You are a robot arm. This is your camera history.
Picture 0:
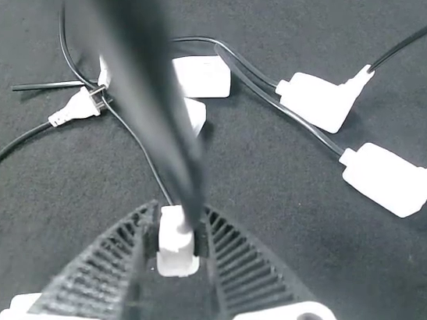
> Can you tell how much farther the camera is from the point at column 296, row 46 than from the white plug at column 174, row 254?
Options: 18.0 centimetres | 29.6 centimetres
18.0 centimetres
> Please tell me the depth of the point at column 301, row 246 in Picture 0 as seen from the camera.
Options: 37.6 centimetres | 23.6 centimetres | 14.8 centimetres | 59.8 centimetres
23.6 centimetres
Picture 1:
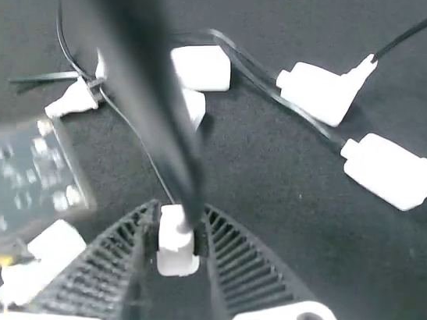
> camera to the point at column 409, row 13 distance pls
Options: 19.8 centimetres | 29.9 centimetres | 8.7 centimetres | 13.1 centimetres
29.9 centimetres
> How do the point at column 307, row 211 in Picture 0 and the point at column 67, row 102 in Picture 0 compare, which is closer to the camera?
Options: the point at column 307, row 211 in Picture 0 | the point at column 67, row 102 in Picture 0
the point at column 307, row 211 in Picture 0
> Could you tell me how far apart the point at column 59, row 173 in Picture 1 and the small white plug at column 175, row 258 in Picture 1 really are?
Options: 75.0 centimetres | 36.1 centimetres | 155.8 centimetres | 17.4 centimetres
17.4 centimetres
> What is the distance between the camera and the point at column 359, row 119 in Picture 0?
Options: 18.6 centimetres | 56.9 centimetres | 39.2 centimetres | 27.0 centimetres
27.0 centimetres
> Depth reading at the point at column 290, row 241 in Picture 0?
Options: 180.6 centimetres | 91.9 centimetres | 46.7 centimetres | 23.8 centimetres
23.8 centimetres
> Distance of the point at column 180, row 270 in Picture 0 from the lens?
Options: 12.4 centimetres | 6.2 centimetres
12.4 centimetres
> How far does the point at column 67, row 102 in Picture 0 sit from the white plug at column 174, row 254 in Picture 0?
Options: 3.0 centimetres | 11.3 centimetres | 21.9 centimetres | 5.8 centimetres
21.9 centimetres
